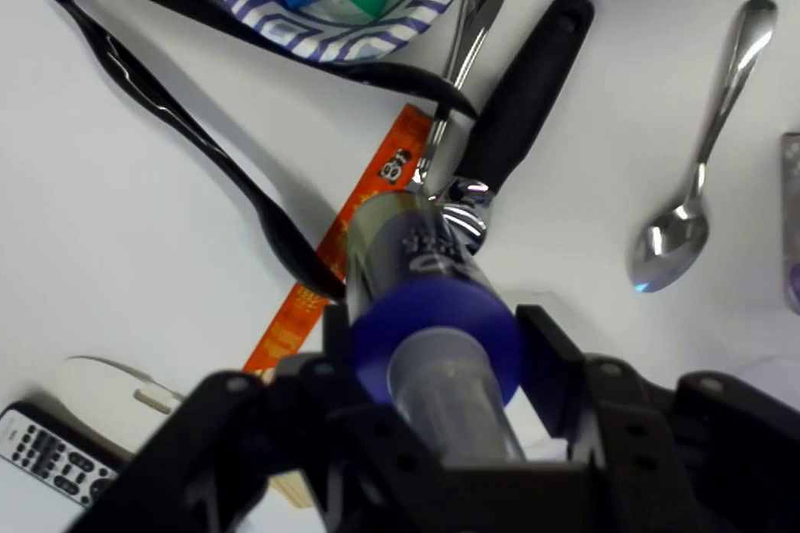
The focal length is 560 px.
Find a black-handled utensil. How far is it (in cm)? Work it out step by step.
Location: (509, 124)
Endpoints: (503, 77), (553, 104)
Size in the image = sqrt((553 - 503)^2 + (104 - 77)^2) = 57 px
Physical size: about 3.2 cm
Depth = focal length * physical size / size in the image = 560 * 3.2 / 57 = 31.4 cm
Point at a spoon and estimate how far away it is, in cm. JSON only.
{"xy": [671, 241], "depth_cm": 34.7}
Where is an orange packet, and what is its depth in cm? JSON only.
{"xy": [387, 176], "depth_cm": 35.9}
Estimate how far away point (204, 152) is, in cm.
35.2
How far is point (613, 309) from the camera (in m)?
0.377
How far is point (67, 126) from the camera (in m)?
0.372
